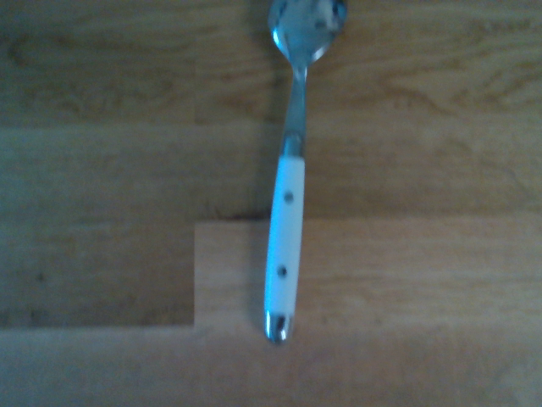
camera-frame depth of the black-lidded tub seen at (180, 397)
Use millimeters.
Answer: I don't see the black-lidded tub anywhere in the frame.
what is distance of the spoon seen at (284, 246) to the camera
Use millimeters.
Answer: 236 millimetres
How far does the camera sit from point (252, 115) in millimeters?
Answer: 262 millimetres
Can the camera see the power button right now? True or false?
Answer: False
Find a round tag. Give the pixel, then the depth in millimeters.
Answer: No round tag in view, so I can't say.
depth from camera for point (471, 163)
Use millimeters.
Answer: 255 millimetres
